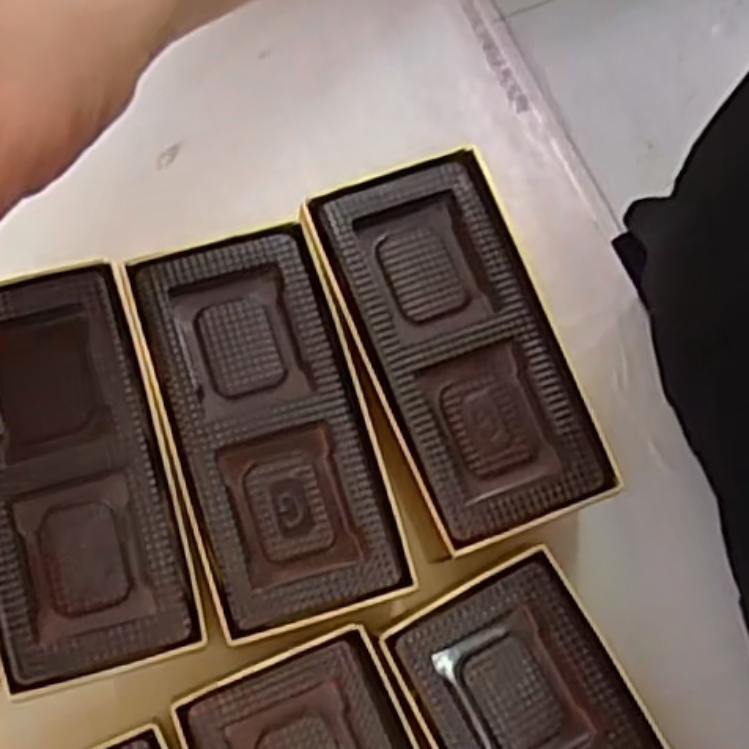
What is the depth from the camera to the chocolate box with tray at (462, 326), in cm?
29.3
